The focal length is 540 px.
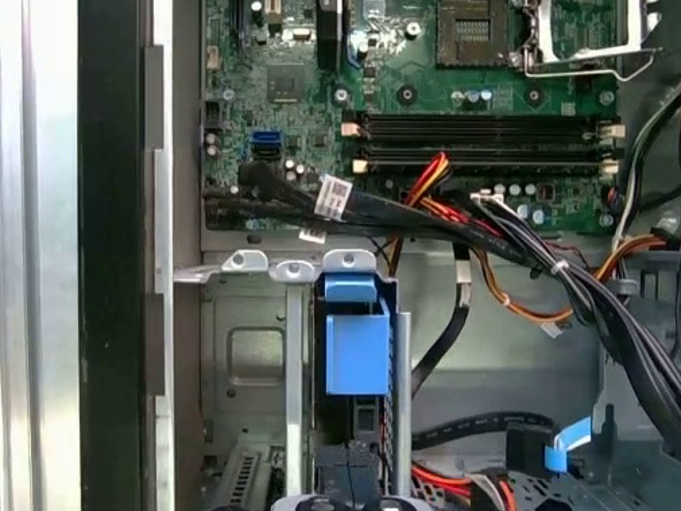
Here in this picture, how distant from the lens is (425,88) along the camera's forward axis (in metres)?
0.318

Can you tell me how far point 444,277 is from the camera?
336 mm

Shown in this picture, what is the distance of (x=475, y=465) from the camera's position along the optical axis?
332 mm

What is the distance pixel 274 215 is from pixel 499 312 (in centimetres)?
16.2

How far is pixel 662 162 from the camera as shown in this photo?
33.2 cm

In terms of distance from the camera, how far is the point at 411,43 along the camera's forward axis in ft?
1.041

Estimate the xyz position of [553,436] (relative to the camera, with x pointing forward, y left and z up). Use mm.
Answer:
(156, -61, -52)

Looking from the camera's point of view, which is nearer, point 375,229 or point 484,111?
point 375,229

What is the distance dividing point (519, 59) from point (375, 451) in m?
0.244

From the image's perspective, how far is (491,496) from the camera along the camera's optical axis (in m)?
0.204

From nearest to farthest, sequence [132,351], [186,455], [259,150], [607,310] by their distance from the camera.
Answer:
1. [132,351]
2. [607,310]
3. [186,455]
4. [259,150]

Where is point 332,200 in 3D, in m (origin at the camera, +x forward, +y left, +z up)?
(0.243, 0.004, 0.025)

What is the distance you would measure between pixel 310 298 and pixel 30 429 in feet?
0.824

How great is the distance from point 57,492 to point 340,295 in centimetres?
27.3

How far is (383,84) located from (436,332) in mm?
154

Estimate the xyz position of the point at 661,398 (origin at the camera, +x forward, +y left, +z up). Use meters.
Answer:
(0.216, -0.127, -0.056)

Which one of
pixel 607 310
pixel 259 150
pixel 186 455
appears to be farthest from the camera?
pixel 259 150

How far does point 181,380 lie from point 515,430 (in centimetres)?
17.6

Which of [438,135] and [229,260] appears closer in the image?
[229,260]

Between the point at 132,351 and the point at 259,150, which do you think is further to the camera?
the point at 259,150

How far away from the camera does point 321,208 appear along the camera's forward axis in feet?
0.811

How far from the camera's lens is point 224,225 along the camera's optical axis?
0.309 m

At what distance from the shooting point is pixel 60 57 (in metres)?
0.322
